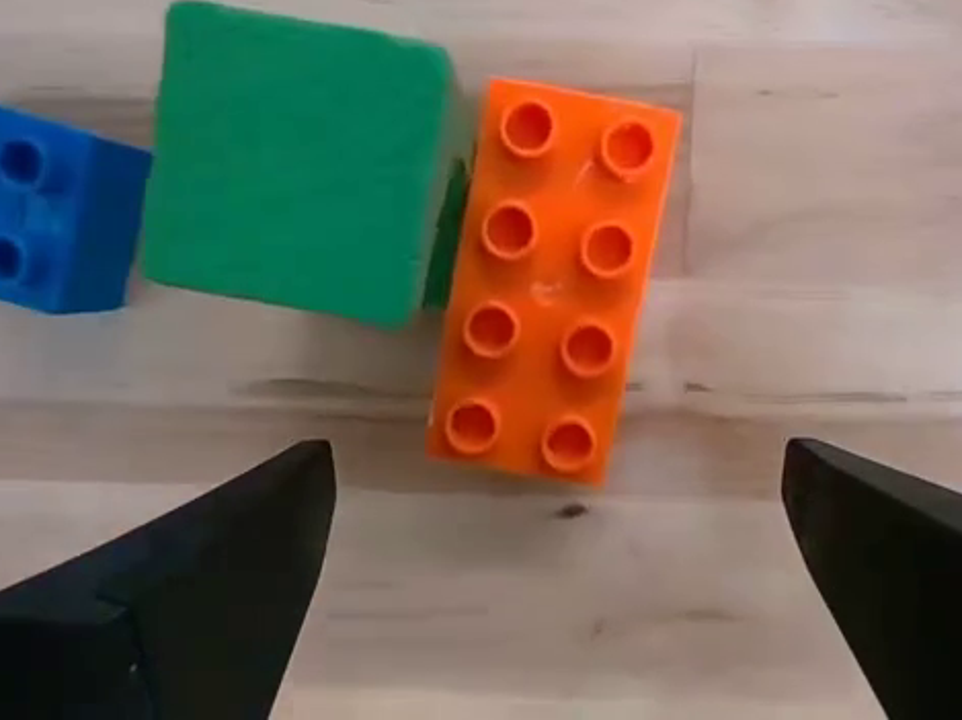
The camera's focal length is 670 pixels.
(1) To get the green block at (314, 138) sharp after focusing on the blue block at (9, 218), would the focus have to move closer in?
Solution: Yes.
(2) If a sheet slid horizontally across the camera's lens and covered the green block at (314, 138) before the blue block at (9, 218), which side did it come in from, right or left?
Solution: Right.
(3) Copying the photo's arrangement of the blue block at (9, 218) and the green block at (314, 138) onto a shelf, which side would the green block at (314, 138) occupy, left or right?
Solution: Right.
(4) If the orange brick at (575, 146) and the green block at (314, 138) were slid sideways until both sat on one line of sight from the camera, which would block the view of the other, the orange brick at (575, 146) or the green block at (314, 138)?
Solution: The green block.
